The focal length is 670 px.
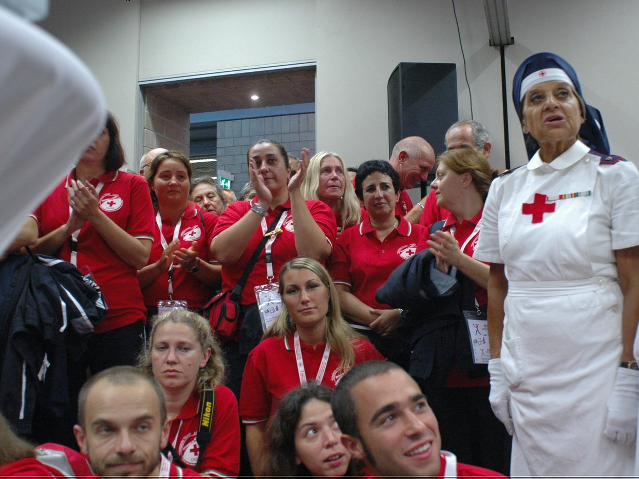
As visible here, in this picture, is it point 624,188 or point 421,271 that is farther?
point 421,271

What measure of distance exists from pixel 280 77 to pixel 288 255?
3.80m

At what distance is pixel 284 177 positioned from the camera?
10.8 feet

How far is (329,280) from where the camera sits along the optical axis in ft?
9.38

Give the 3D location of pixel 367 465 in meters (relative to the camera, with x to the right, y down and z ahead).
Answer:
(0.12, 0.57, 1.70)

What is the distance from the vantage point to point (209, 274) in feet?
11.0

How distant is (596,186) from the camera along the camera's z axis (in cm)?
191

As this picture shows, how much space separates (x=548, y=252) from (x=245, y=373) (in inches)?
55.0

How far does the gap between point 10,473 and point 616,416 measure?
1.75 metres

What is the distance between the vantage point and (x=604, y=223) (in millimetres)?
1863

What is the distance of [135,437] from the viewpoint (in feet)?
6.16

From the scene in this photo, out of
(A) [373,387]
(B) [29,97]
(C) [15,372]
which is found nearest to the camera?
(B) [29,97]

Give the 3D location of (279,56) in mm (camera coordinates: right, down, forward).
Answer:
(-383, -1747, 6370)

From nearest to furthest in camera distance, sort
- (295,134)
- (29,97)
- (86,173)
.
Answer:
(29,97) < (86,173) < (295,134)

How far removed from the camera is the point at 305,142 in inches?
343

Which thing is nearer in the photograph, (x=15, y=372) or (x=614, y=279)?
(x=614, y=279)

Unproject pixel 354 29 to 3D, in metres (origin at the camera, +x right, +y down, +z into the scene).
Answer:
(0.32, -1.93, 6.13)

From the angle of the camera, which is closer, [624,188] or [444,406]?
[624,188]

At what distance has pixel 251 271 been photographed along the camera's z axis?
307 cm

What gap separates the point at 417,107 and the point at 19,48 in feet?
16.5

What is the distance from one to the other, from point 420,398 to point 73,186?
5.79ft

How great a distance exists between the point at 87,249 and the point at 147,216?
0.96ft

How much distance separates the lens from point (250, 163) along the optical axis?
10.7ft
